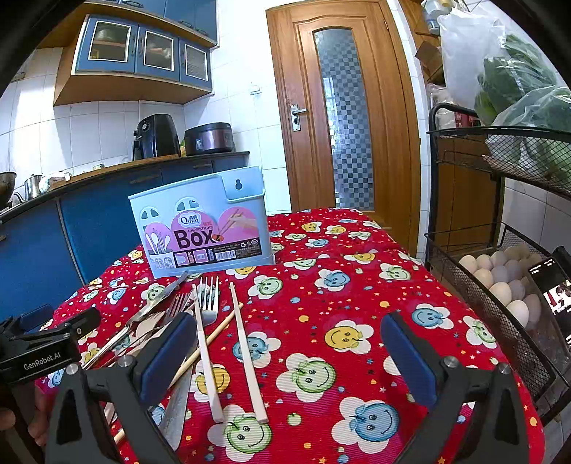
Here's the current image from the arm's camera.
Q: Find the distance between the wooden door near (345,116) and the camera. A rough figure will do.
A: 48in
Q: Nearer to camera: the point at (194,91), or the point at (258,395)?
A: the point at (258,395)
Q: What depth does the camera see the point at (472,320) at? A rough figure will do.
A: 5in
